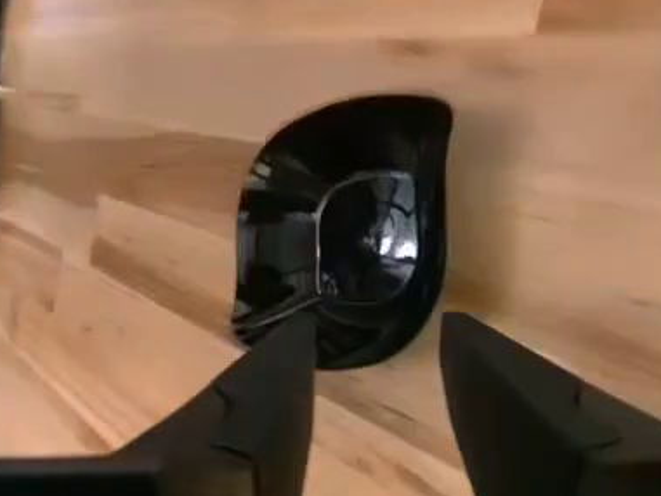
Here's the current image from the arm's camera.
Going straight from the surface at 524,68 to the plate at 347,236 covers 7.2 centimeters.
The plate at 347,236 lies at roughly 17.7 centimeters from the camera.
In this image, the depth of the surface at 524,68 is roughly 16.3 centimeters.
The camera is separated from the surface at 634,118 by 14.3 centimeters.
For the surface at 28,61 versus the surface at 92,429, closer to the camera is the surface at 92,429.
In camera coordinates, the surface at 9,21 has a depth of 46.0 centimeters.
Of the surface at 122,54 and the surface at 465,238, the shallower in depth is the surface at 465,238.
